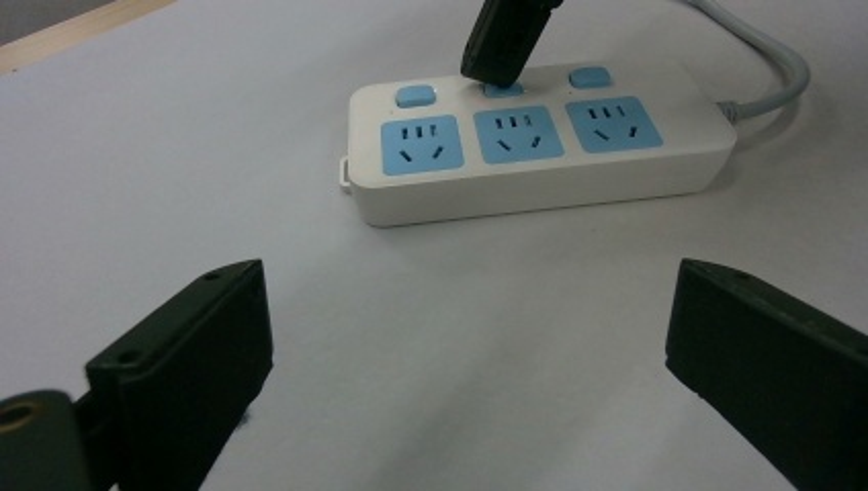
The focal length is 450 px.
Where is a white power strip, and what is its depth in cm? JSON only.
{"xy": [600, 131], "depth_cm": 18.9}
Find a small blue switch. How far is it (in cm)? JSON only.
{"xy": [414, 97], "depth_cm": 20.7}
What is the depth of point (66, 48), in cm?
31.6
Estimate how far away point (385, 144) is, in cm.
19.4
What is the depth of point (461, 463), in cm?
14.4
